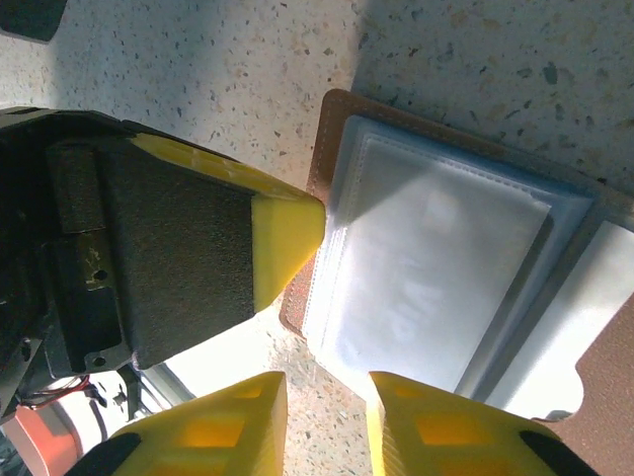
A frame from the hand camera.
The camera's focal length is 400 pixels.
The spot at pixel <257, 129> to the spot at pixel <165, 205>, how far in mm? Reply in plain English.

Roughly 79 millimeters.

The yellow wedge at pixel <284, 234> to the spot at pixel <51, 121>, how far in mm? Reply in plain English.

Roughly 67 millimeters.

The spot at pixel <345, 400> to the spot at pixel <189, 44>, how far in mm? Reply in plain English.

Roughly 172 millimeters.

